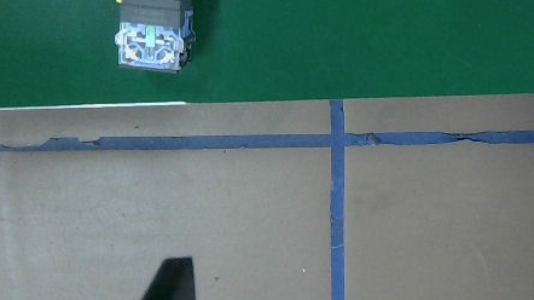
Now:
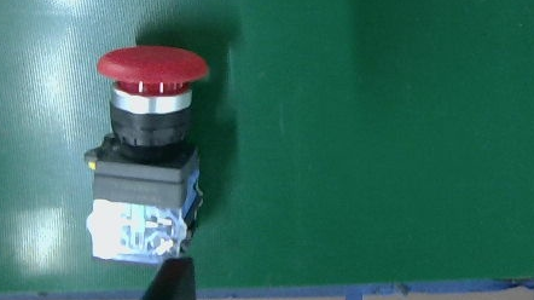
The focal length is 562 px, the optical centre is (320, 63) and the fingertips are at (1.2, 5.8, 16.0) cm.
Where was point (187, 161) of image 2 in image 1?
out of view
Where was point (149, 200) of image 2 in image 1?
[158, 22]
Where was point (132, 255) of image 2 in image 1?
[146, 63]
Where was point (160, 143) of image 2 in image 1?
out of view
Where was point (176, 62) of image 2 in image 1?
out of view
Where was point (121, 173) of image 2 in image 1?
[139, 3]
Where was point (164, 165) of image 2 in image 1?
out of view
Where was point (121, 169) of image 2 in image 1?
[139, 0]
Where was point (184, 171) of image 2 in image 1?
[182, 3]
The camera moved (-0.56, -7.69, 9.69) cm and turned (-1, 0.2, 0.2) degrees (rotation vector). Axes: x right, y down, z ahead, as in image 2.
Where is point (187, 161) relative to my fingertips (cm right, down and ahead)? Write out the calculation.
In image 1: out of view, so can't triangulate
Depth ≈ 21.6 cm
Right of the camera = (x − centre x) × depth / focal length = (187 − 320) × 21.6 / 562 = -5.1 cm
Down from the camera = (y − centre y) × depth / focal length = (161 − 63) × 21.6 / 562 = 3.8 cm
From the fingertips = (right, down, depth) − fingertips = (-5.1, 3.8, 21.6) − (1.2, 5.8, 16.0) = (-6.3, -2.0, 5.6) cm
Is that point where the fingertips would close? no
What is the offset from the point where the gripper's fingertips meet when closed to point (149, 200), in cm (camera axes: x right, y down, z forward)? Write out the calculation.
In image 1: (158, 22)
Lens distortion: small
With the camera's turn undone = (158, 22) rotated by (1, -0.2, -0.2) degrees = (155, 13)
Parallax in y = 13 − 200 = -187 px
Pixels from centre = 13 − 63 = -50 px
Depth = (focal length × move down − pixels from centre × move ahead) / parallax = (562 × (-7.69) − (-50) × 9.69) / (-187) = (-4321.78 − (-484.5)) / (-187) = -3837.28 / (-187) = 20.5 cm
Right of the camera = (x − centre x) × depth / focal length = (149 − 320) × 20.5 / 562 = -6.2 cm
Down from the camera = (y − centre y) × depth / focal length = (200 − 63) × 20.5 / 562 = 5.0 cm
From the fingertips = (right, down, depth) − fingertips = (-6.2, 5.0, 20.5) − (1.2, 5.8, 16.0) = (-7.4, -0.8, 4.5) cm
Is that point where the fingertips would close? no
